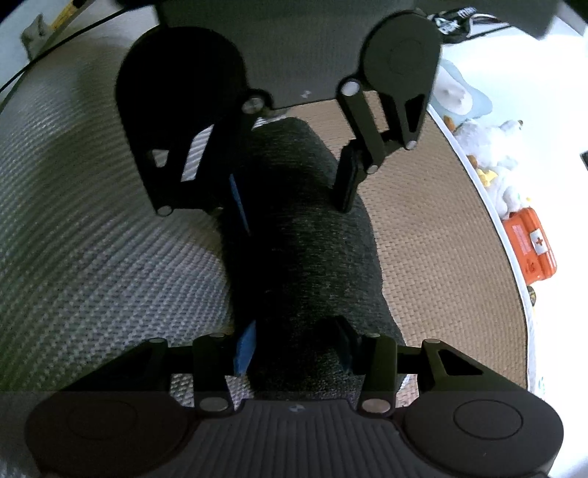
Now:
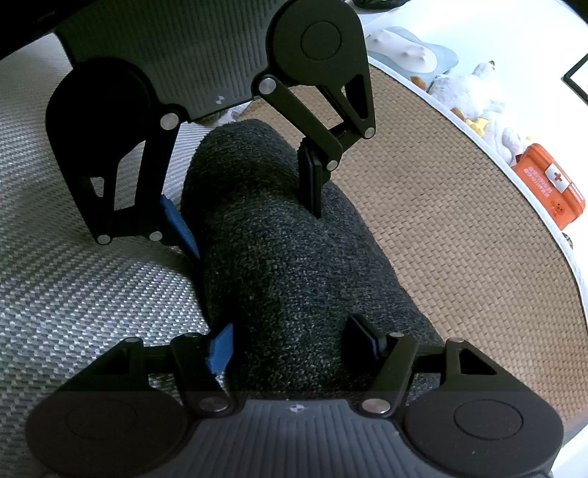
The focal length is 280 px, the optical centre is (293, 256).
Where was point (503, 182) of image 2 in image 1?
[491, 231]
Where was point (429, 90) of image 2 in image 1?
[455, 132]
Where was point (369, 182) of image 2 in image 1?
[382, 199]
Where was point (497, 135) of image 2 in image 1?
[500, 190]
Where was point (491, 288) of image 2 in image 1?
[454, 312]
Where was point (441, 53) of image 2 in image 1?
[479, 99]
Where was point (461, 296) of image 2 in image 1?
[429, 311]
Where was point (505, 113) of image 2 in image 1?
[515, 171]
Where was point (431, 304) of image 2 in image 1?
[405, 310]
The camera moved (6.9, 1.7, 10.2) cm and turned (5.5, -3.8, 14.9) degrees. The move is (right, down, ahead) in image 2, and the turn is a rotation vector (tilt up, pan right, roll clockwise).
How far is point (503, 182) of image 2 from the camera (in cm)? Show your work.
Match in image 1: (491, 231)
Lens distortion: too large to triangulate
Depth by eye ≈ 44.7 cm
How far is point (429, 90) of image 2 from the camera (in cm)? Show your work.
Match in image 1: (455, 132)
Lens distortion: too large to triangulate
Depth by eye ≈ 64.3 cm
